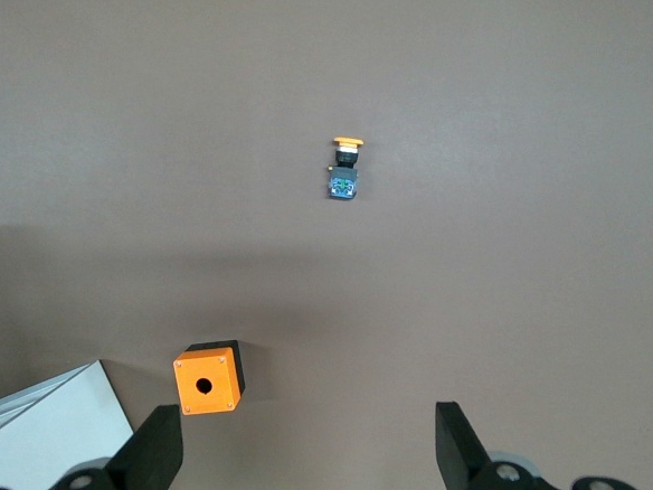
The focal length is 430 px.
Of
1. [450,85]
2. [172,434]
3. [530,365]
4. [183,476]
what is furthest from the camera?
[183,476]

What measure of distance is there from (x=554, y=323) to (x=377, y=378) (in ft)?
0.861

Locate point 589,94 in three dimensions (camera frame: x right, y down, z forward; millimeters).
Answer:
(344, -197, 556)

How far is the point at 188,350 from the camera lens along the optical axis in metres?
0.619

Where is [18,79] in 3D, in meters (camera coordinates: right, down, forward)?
(-0.418, -0.224, 0.597)

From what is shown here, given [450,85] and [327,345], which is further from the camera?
[327,345]

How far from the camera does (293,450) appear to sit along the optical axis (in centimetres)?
64.6

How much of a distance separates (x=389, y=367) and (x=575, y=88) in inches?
17.78

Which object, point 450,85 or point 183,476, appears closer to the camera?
point 450,85

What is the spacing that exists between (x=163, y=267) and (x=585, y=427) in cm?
65.6

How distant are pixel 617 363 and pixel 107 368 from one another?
2.439ft

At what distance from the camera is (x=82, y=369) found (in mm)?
609

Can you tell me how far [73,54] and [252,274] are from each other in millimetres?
380

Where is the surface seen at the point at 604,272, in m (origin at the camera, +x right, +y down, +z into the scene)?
(0.385, 0.038, 0.585)

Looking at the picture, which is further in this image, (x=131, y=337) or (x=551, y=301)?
(x=131, y=337)

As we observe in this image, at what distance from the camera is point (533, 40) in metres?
0.552

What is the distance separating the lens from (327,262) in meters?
0.605

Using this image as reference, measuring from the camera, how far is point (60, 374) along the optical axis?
648mm

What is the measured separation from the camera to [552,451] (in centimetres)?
62.4

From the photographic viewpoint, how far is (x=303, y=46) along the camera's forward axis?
569 mm

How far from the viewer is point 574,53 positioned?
1.807 feet

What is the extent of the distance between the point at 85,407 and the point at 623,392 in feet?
2.462

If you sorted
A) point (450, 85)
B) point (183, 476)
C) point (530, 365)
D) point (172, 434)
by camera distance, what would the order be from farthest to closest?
point (183, 476) > point (530, 365) > point (450, 85) > point (172, 434)
